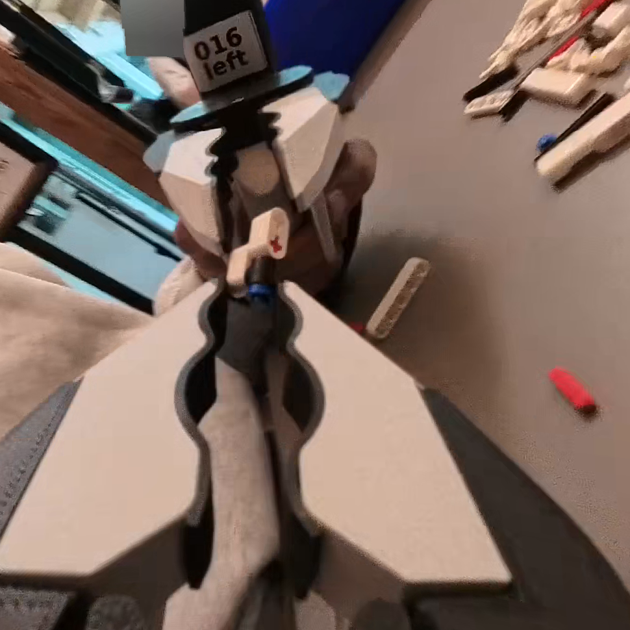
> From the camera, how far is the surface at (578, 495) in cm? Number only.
13.6
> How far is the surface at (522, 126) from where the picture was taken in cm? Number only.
24.0
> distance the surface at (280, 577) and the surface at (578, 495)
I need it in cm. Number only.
12.3
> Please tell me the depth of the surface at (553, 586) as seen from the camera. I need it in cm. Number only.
6.6
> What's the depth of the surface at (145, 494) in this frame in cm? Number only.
7.0
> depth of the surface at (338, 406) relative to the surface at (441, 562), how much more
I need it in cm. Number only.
2.4
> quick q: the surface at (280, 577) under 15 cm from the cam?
No
